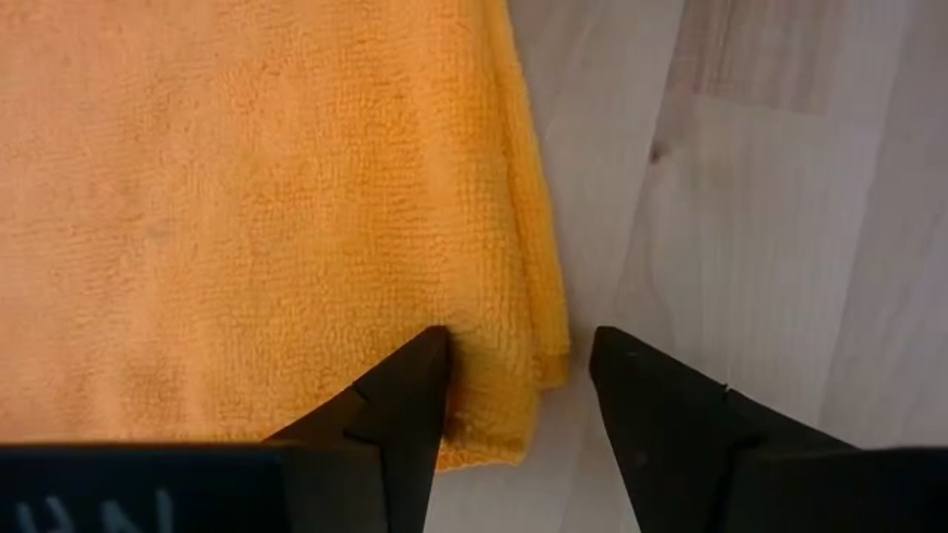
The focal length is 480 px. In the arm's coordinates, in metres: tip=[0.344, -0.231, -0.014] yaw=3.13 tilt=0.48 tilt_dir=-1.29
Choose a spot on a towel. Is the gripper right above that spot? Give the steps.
Towel: at (274, 205)
Spot straight below the gripper: (522, 355)
Offset right in the image ≈ -0.056 m
Offset up in the image ≈ 0.034 m
Image right, in the arm's axes = (cos(yaw), sin(yaw)) = (cos(3.13), sin(3.13)) = (-1.000, 0.012)
Image up, in the arm's axes = (-sin(yaw), cos(yaw)) = (-0.012, -1.000)
Move = offset right × image right + offset up × image up = -0.056 × (-1.000, 0.012) + 0.034 × (-0.012, -1.000) = (0.056, -0.035) m
Goal = tip + move = (0.344, -0.231) + (0.056, -0.035) = (0.400, -0.266) m
Length of the move = √(0.056² + (-0.035)²) = 0.066 m
Lined up (within 0.02 m)? 0.066 ≥ 0.02, so no
